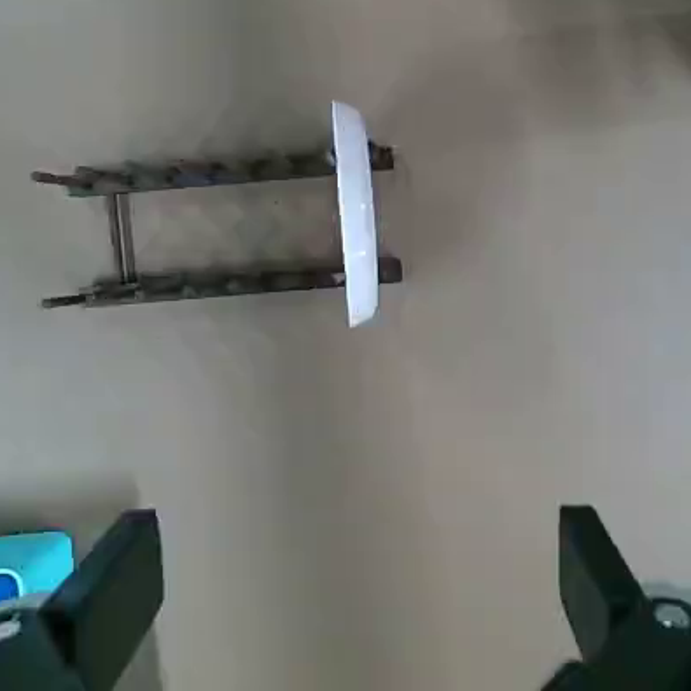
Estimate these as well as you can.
Query: The plate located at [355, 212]: lateral and vertical shift needed to align the TCP in centimeters? Answer in a sentence.
Result: The offset is 2.6 centimetres to the left and 6.0 centimetres up.
Query: distance from camera to the plate in centimeters? Tell me briefly.
Result: Roughly 48.1 centimetres.
